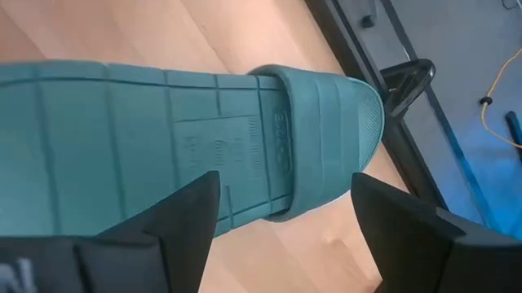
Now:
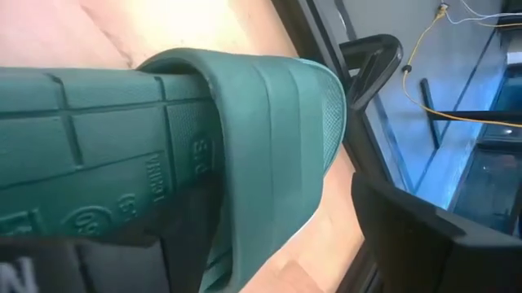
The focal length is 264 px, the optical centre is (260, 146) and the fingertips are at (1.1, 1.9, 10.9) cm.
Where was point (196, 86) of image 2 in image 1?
[275, 83]
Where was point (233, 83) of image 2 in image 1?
[298, 83]
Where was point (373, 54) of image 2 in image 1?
[410, 74]
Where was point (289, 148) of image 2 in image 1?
[332, 128]
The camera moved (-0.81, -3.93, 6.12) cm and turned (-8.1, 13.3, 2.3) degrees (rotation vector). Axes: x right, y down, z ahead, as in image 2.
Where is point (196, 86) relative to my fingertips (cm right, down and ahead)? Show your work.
Match in image 1: (275, 83)
Lens distortion: small
Without the rotation = (275, 83) rotated by (8.1, -13.3, -2.3) degrees = (209, 41)
Shift in y = 41 - 86 = -45 px
Pixels from centre = 41 - 146 = -105 px
Depth = (focal length * move down - pixels from centre * move ahead) / shift = (264 * (-3.93) - (-105) * 6.12) / (-45) = (-1037.52 - (-642.6)) / (-45) = -394.92 / (-45) = 8.8 cm
Right of the camera = (x - centre x) * depth / focal length = (196 - 260) * 8.8 / 264 = -2.1 cm
Down from the camera = (y - centre y) * depth / focal length = (86 - 146) * 8.8 / 264 = -2.0 cm
From the fingertips = (right, down, depth) - fingertips = (-2.1, -2.0, 8.8) - (1.1, 1.9, 10.9) = (-3.2, -3.9, -2.1) cm
Would closing now pinch that exact spot? no
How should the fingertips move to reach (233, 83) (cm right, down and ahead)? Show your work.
Match in image 1: (298, 83)
Lens distortion: small
Without the rotation = (298, 83) rotated by (8.1, -13.3, -2.3) degrees = (233, 42)
Shift in y = 42 - 83 = -41 px
Pixels from centre = 42 - 146 = -104 px
Depth = (focal length * move down - pixels from centre * move ahead) / shift = (264 * (-3.93) - (-104) * 6.12) / (-41) = (-1037.52 - (-636.48)) / (-41) = -401.04 / (-41) = 9.8 cm
Right of the camera = (x - centre x) * depth / focal length = (233 - 260) * 9.8 / 264 = -1.0 cm
Down from the camera = (y - centre y) * depth / focal length = (83 - 146) * 9.8 / 264 = -2.3 cm
From the fingertips = (right, down, depth) - fingertips = (-1.0, -2.3, 9.8) - (1.1, 1.9, 10.9) = (-2.1, -4.2, -1.1) cm
Would closing now pinch that exact spot? no
